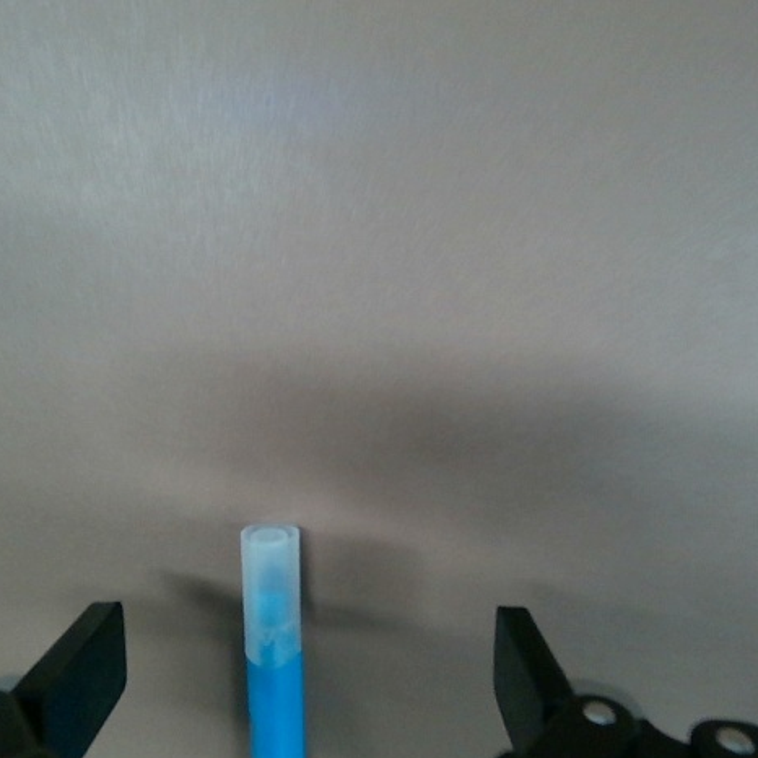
[request] Move the end effector until it points at the blue marker at x=274, y=653 — how far in each direction, sideways and vertical? Report lengths in centimetres. Count left and up as positive.
[reply] (+1.2, -1.0)
